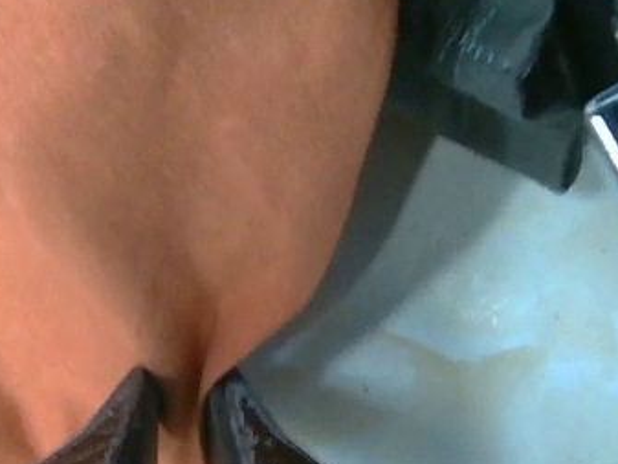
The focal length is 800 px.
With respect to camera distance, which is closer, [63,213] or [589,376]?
[63,213]

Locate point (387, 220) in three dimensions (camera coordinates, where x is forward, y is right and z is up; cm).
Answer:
(14.3, 1.3, 0.2)

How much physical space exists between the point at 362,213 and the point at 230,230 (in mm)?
36

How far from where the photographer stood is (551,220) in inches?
5.35

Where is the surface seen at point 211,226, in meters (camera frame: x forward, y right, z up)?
(0.114, -0.014, 0.001)

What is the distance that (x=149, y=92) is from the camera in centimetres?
10.2

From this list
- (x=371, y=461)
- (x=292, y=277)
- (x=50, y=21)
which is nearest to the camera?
(x=50, y=21)

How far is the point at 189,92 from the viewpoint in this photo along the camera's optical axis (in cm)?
10.3

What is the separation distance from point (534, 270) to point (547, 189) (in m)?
0.01

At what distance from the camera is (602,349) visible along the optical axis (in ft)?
0.44

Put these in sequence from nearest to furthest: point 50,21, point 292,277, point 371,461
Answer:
point 50,21
point 292,277
point 371,461

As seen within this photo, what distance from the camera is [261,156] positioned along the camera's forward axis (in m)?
0.11

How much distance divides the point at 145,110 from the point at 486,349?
7.1cm

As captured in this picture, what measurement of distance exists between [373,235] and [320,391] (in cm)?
3.0

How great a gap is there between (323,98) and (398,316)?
2.03 inches

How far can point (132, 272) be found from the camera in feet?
0.38

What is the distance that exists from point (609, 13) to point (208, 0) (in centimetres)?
4.5

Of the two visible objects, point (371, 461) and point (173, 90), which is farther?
point (371, 461)

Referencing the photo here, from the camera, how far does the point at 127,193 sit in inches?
4.32

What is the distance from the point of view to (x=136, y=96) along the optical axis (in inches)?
4.02

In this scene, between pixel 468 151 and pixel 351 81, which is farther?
pixel 468 151

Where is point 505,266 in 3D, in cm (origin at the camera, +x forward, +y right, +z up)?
(13.8, 3.2, -0.6)

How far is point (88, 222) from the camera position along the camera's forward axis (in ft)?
0.36
